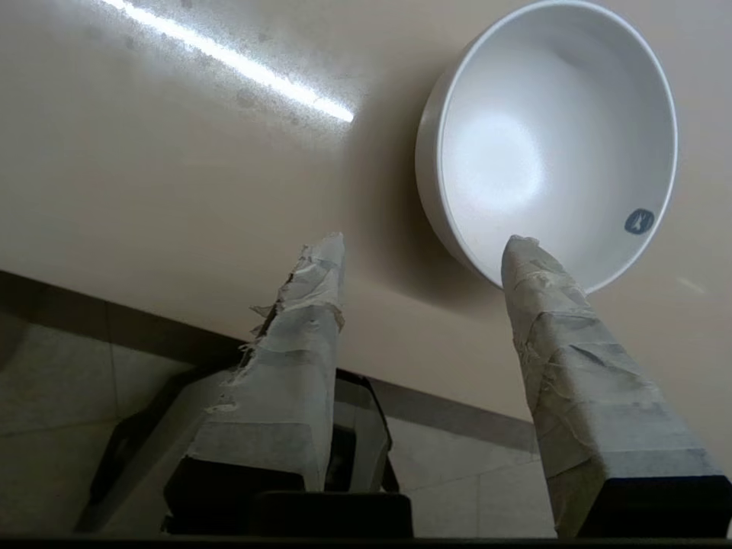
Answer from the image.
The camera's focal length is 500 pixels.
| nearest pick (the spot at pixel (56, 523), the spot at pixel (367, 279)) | The spot at pixel (367, 279) |
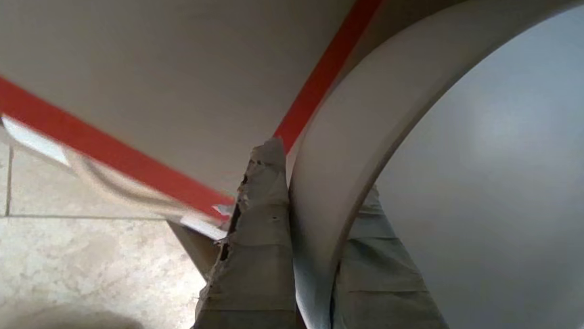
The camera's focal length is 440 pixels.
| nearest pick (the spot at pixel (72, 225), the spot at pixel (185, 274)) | The spot at pixel (72, 225) |
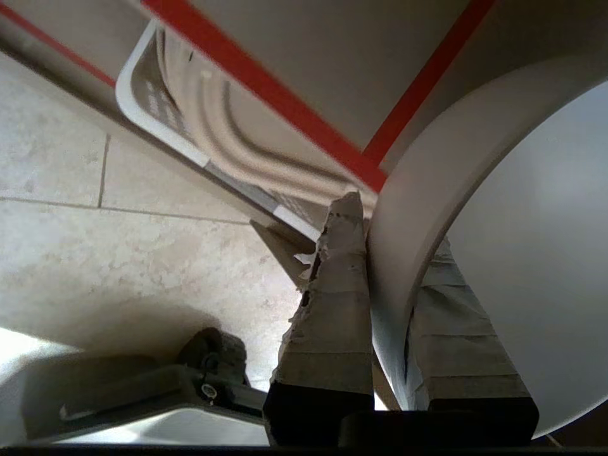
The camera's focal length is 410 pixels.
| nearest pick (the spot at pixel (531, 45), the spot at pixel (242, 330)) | The spot at pixel (531, 45) |
